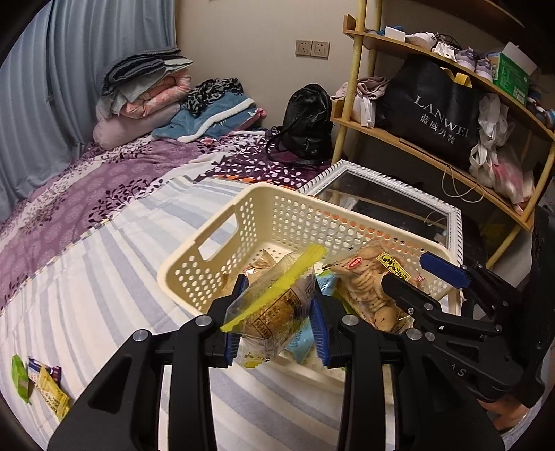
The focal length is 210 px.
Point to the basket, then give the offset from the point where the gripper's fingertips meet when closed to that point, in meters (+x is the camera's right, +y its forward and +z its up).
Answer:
(222, 222), offset (-0.061, 0.112, 0.041)

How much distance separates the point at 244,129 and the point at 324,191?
2.502 ft

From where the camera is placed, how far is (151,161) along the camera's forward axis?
30.27 inches

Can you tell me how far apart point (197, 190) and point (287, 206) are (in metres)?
0.31

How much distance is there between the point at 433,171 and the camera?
2.263 ft

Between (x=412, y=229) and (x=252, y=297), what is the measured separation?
17.73 inches

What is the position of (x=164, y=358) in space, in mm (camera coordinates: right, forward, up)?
(-42, 63, -50)

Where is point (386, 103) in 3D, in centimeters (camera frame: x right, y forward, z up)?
(34.8, 52.2, 38.8)

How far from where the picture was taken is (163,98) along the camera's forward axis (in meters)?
0.92

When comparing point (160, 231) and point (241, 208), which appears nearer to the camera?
point (241, 208)

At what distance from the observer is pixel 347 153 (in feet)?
3.00

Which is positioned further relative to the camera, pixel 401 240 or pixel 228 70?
pixel 228 70

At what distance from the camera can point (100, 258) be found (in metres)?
0.32

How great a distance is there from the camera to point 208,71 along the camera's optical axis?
3.545 ft

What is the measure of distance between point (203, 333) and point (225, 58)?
4.651ft

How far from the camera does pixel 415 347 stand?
56mm

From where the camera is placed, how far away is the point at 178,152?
2.750 ft

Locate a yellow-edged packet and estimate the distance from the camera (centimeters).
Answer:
[274, 309], 7.8 centimeters

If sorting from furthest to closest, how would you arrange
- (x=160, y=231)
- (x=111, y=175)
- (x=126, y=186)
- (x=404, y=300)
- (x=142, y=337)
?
1. (x=111, y=175)
2. (x=126, y=186)
3. (x=160, y=231)
4. (x=404, y=300)
5. (x=142, y=337)
